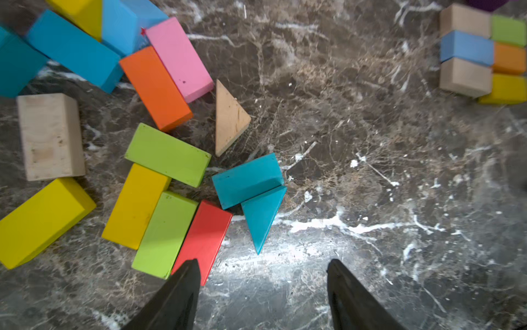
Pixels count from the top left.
**Question:** From this vantage point, how far off is the green brick at (156, 150)?
A) 0.22 m B) 0.15 m
**Answer:** B

**Question:** Sanity check: how long is the green brick at (156, 150) really?
A) 0.09 m B) 0.06 m C) 0.04 m D) 0.03 m
**Answer:** B

